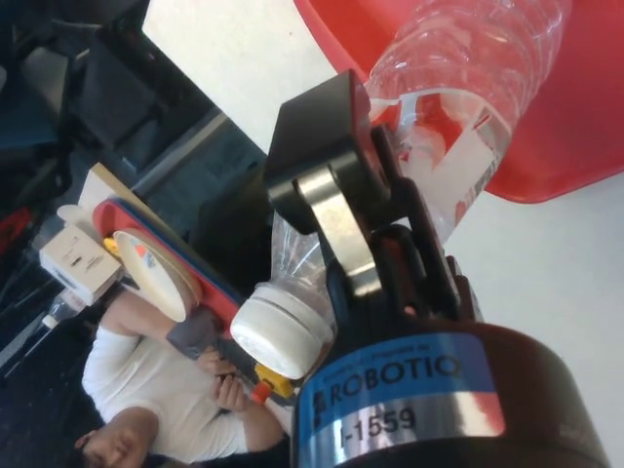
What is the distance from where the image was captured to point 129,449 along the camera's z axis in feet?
5.053

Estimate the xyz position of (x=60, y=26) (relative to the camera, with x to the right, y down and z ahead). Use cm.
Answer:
(-85.1, -73.4, 201.4)

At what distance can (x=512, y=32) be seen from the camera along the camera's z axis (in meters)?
0.255

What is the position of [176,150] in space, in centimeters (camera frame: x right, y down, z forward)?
(-34.1, -23.5, 148.1)

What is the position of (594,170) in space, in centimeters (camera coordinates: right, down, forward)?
(17.3, -4.6, 37.0)

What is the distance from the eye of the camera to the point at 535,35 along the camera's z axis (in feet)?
0.862

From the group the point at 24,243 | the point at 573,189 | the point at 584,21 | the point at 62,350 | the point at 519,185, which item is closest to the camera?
the point at 584,21

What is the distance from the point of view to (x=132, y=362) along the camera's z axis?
1705 mm

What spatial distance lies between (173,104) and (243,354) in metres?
0.595

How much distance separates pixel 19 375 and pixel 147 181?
8.916 ft

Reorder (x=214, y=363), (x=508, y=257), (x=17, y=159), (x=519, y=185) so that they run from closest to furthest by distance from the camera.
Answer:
(x=519, y=185) < (x=508, y=257) < (x=214, y=363) < (x=17, y=159)

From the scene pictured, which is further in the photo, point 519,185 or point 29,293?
point 29,293

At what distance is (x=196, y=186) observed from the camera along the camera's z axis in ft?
8.595

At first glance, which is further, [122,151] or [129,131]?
[122,151]

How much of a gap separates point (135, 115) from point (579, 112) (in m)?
1.220

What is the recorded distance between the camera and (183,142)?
1502 millimetres

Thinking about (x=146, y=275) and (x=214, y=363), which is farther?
(x=214, y=363)

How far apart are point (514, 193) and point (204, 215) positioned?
4.076 feet

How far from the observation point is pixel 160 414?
169.1 cm

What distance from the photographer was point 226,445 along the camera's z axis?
1.749 meters

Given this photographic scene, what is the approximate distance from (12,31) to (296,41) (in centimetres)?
173.5

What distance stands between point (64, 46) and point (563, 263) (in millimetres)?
1974

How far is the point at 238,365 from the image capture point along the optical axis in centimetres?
147.4
